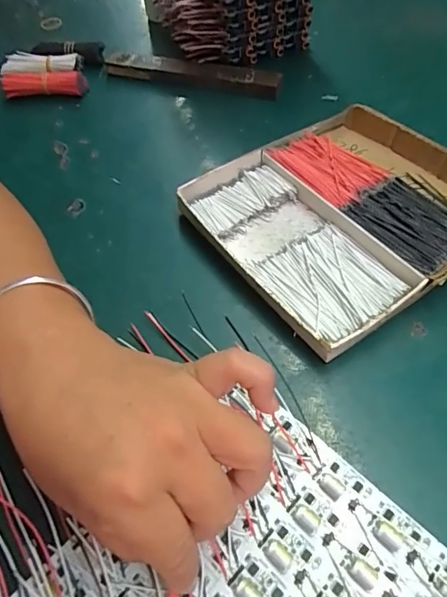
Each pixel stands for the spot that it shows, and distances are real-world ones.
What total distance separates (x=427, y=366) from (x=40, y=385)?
0.749 feet

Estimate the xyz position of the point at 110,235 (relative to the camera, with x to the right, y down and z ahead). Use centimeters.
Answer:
(-9.3, -5.3, 36.7)

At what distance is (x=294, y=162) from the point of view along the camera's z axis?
1.257 feet

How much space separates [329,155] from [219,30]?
0.718 ft

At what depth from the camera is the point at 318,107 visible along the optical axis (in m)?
0.466

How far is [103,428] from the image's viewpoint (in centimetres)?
18.0

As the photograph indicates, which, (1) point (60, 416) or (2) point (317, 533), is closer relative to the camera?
(1) point (60, 416)

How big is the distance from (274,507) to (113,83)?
1.585ft

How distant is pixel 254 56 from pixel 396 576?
52.0cm

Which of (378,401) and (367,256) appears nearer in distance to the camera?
(378,401)

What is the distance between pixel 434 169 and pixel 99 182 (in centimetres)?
29.9

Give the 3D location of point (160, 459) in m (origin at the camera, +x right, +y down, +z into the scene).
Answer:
(-0.025, 0.063, 0.177)

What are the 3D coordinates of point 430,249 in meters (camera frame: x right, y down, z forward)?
(0.153, -0.037, 0.320)

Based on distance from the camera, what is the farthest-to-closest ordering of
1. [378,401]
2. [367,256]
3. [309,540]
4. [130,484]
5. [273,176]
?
[273,176], [367,256], [378,401], [309,540], [130,484]

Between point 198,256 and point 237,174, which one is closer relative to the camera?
point 198,256

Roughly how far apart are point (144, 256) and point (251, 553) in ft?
0.717

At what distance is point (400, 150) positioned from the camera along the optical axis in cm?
39.2

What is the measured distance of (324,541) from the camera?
0.230 metres

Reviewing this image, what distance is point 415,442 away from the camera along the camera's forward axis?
25.6 cm

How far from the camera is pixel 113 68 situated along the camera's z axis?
517 millimetres

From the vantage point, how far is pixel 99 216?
1.250 feet

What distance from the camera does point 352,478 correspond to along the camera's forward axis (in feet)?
0.808

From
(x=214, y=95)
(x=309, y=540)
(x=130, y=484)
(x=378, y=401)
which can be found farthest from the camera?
(x=214, y=95)
